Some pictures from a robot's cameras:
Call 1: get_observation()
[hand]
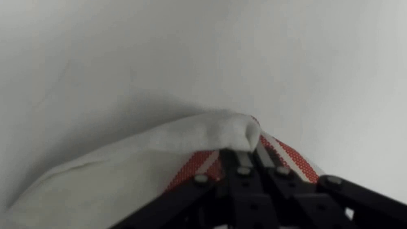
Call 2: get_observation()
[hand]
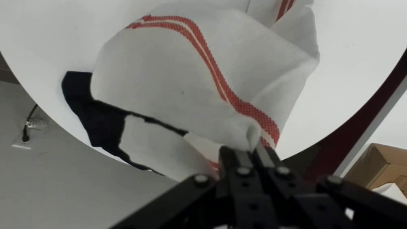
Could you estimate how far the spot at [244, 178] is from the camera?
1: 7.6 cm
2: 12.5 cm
2
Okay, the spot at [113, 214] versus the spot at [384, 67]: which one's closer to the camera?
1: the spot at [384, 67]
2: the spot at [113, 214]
1
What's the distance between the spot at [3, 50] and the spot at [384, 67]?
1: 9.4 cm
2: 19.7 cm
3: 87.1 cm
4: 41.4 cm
3
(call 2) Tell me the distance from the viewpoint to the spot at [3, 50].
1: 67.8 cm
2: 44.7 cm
1
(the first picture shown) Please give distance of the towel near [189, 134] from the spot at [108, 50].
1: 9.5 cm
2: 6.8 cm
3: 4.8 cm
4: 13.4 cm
2
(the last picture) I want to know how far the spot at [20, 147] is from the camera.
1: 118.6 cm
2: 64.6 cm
1
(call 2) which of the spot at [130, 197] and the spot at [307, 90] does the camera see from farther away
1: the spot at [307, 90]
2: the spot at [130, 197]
2
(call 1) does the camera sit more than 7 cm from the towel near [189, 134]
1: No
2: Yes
2
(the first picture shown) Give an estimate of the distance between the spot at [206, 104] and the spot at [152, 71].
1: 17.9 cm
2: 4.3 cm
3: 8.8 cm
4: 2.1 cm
2
